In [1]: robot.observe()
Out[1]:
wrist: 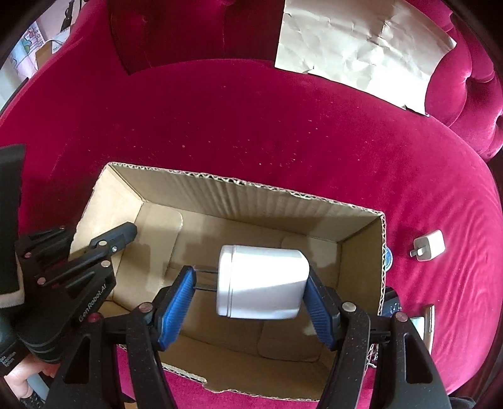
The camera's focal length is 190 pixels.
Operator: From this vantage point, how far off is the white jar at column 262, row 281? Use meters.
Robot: 0.096
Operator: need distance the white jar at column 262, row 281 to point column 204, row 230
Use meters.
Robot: 0.084
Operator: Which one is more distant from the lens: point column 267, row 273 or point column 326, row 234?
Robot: point column 326, row 234
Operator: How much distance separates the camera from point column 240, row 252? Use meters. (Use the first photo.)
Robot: 0.103
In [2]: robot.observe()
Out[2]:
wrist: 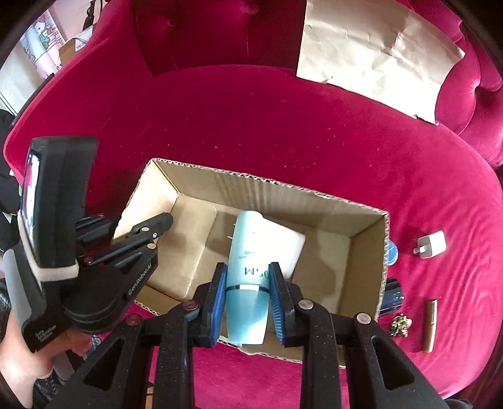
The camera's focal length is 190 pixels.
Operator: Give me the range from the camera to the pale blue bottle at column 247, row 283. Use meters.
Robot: 0.099
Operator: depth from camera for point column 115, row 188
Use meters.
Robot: 0.224
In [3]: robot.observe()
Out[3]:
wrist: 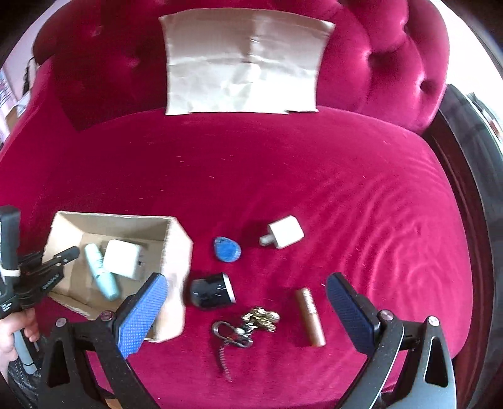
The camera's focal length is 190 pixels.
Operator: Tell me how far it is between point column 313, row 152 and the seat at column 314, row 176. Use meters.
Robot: 0.047
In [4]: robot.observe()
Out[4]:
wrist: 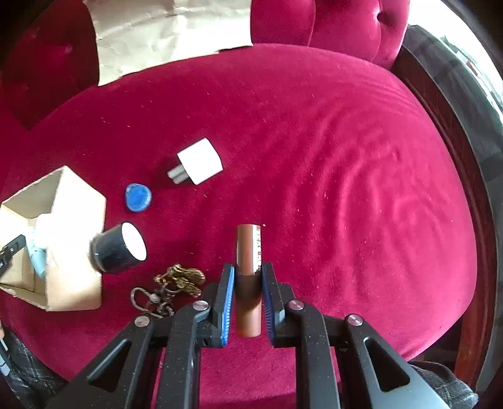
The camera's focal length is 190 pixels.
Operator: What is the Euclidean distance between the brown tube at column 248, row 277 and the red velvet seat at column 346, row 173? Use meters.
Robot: 0.149
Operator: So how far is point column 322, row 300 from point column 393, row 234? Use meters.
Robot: 0.110
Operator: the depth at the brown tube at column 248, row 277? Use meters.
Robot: 0.106
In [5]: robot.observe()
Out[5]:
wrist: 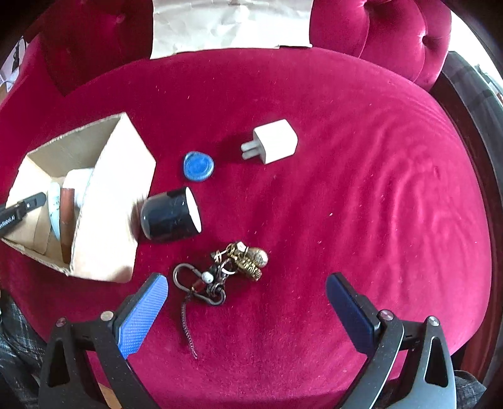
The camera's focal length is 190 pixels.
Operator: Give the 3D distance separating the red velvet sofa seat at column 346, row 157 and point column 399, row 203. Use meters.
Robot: 0.076
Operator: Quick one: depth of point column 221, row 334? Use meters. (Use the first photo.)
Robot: 0.136
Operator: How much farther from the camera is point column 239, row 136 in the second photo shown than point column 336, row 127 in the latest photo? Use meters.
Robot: 0.051
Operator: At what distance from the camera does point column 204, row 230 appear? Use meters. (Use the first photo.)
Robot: 0.163
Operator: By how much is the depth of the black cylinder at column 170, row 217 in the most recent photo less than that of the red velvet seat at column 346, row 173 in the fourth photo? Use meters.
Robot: 0.059
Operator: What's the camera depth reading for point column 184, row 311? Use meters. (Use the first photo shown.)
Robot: 0.089
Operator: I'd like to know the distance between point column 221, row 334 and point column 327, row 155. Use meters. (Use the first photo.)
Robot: 0.199
